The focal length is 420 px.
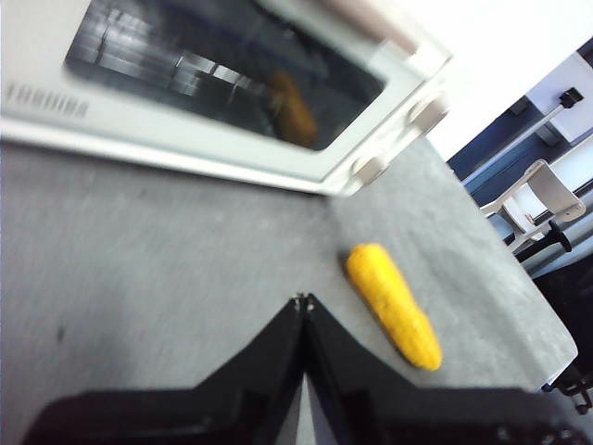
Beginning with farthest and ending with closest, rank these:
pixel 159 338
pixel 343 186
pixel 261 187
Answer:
pixel 343 186 → pixel 261 187 → pixel 159 338

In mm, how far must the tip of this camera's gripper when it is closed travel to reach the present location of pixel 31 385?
152

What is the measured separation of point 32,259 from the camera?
23.0 centimetres

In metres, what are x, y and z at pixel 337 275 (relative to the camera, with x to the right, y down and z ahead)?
(0.034, 0.052, 0.414)

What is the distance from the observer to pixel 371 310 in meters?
0.417

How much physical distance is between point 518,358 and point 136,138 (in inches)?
22.32

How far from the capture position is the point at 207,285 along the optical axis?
0.298m

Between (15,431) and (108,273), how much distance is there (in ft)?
0.312

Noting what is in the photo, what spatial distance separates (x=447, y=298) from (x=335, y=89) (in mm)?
351

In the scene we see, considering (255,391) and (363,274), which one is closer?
(255,391)

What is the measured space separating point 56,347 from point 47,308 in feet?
0.072

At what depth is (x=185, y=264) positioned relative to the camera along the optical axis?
0.297m

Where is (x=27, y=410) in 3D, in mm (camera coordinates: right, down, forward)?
(-123, 84, 188)

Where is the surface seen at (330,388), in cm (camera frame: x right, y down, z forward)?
(0.5, 3.2, 8.1)

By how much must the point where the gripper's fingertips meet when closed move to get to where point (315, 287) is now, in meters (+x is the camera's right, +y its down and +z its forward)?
(0.010, 0.029, 0.256)

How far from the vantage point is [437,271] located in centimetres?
58.8

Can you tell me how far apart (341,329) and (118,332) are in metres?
0.177

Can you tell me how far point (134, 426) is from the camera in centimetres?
5.2

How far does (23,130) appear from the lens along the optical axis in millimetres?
235

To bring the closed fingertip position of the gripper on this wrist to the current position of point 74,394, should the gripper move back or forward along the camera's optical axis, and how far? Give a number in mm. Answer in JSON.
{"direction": "forward", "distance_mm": 81}

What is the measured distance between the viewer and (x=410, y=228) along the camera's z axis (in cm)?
61.4

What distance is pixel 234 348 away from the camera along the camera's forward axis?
0.282 metres

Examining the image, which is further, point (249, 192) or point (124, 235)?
point (249, 192)

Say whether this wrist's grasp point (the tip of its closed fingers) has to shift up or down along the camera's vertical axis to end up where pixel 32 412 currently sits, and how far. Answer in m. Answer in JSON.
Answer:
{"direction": "down", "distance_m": 0.055}

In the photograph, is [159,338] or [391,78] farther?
[391,78]

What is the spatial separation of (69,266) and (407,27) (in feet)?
0.813

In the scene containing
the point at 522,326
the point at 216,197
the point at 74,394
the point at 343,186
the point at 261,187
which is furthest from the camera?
the point at 522,326
